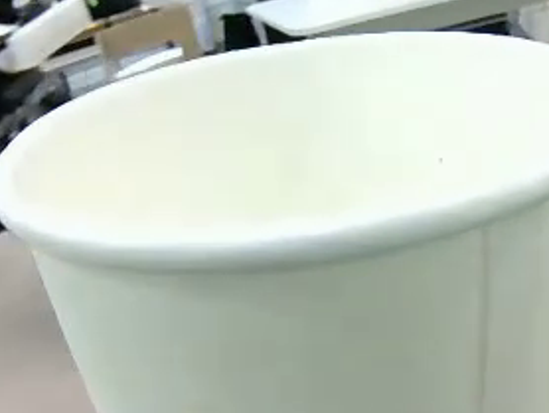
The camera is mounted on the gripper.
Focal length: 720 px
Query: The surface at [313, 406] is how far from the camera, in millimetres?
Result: 71 millimeters
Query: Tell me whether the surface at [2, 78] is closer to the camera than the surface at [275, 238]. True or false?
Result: False
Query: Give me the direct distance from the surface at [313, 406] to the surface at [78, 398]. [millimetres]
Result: 476 millimeters
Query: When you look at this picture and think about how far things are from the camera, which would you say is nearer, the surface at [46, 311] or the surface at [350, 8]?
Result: The surface at [46, 311]
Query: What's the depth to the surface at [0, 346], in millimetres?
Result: 604 millimeters
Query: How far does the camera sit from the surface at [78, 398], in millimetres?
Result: 506 millimeters
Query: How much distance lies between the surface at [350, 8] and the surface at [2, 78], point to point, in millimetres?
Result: 1337 millimeters
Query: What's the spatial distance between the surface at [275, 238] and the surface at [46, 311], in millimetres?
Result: 630 millimeters
